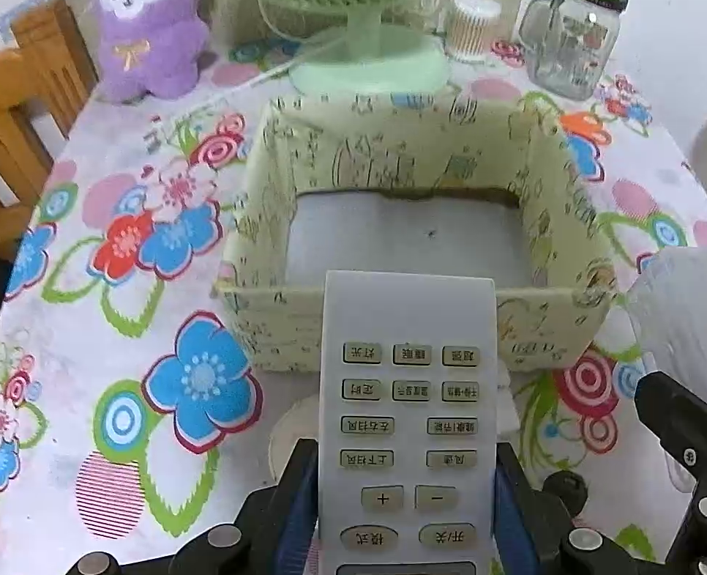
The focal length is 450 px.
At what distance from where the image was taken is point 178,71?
42.5 centimetres

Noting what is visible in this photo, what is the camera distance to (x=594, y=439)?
25.0 cm

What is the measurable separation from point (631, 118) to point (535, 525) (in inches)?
20.70

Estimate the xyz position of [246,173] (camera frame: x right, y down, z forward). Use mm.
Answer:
(-60, -63, 240)

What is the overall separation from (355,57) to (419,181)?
201 millimetres

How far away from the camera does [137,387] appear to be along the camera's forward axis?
0.277m

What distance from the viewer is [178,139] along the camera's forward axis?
40.4cm

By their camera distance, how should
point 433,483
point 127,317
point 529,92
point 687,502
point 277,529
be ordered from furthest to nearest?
1. point 529,92
2. point 127,317
3. point 687,502
4. point 433,483
5. point 277,529

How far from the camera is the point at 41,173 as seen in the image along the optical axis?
0.576 meters

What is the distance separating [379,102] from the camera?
274 millimetres

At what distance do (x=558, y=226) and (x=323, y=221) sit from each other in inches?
6.60

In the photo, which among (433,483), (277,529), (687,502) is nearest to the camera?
(277,529)

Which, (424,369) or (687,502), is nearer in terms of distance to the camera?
(424,369)

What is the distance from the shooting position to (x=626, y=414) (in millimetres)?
257

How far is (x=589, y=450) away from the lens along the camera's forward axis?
0.246m

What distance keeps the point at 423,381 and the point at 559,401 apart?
0.207 metres

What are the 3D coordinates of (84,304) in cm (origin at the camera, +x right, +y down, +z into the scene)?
(-21.5, 0.8, 31.2)

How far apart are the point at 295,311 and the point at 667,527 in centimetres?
27.6

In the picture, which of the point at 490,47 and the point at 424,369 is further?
the point at 490,47

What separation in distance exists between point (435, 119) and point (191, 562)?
0.281m

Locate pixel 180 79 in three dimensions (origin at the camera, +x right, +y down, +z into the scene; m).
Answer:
(-0.194, -0.232, 0.434)

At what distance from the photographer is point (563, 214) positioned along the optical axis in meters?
0.247

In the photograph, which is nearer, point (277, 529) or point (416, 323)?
point (277, 529)
